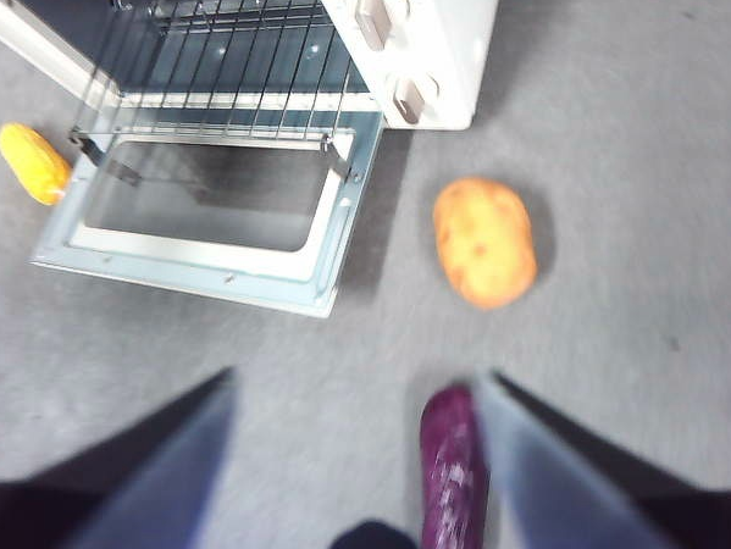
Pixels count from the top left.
does pixel 267,92 sit closer to the lens than pixel 333,548 does no
depth of pixel 170,299
(Unit: cm) Roughly is fine. 48
What's the front-to-back distance from pixel 48,398 to pixel 64,138, relative to the camera, in cm? Roughly is fine. 10
what depth is pixel 447,491 at
(Unit: cm) Roughly is fine. 32
Depth reading at pixel 90,306, in cm? Roughly is fine. 50
dist pixel 333,548 to pixel 447,491, in cm? Roughly is fine. 10
Measure the straight-line distance from pixel 90,306 to pixel 48,398. (Unit: cm) Roughly is fine. 9
How distant is pixel 267,92 from pixel 170,299, in cm? Roughly is fine. 20
